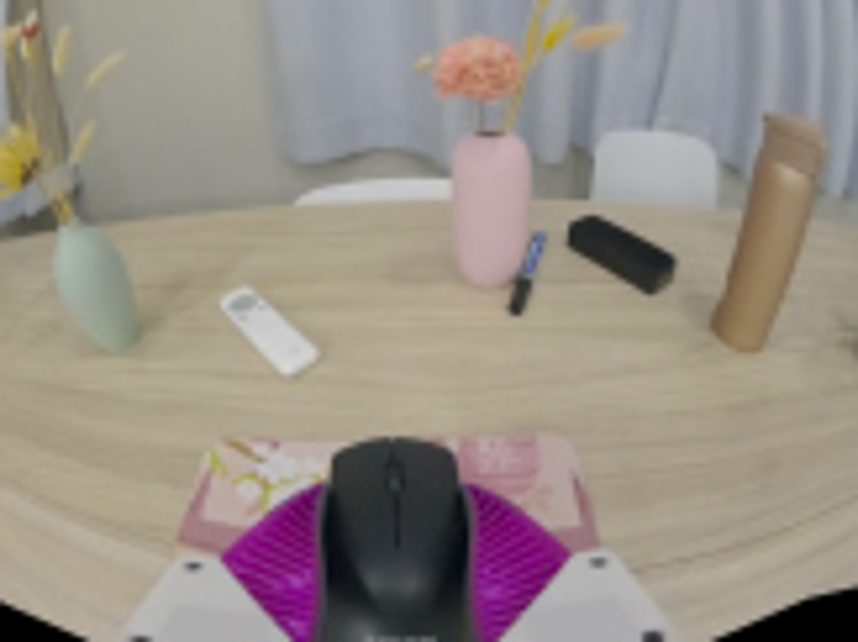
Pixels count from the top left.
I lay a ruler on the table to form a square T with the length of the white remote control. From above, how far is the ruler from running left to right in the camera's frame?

42 deg

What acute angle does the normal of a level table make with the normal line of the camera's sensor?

52 deg

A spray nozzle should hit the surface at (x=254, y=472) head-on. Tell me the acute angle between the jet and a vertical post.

1 deg

